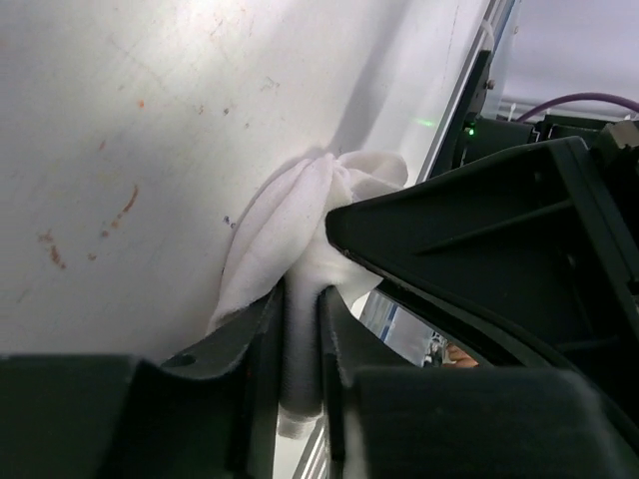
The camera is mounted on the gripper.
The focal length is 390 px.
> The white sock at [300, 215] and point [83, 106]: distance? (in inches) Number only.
2.8
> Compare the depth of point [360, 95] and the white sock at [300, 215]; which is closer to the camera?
white sock at [300, 215]
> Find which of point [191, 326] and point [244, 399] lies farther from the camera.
point [191, 326]
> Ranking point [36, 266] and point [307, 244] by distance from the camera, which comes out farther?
point [307, 244]
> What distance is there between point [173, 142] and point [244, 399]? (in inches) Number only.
2.4
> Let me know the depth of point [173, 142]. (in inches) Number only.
3.7
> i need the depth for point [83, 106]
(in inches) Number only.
2.9
